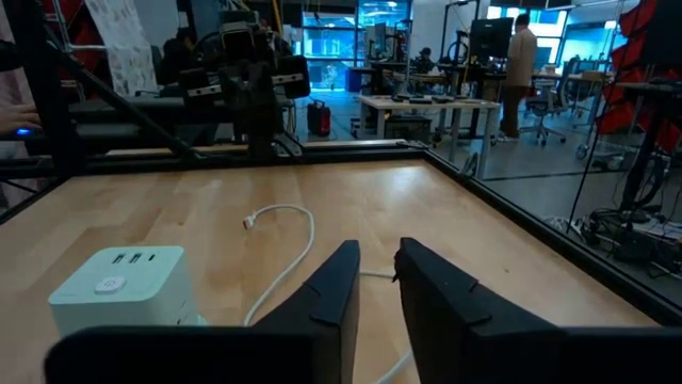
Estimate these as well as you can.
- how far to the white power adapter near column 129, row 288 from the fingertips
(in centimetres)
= 19.2
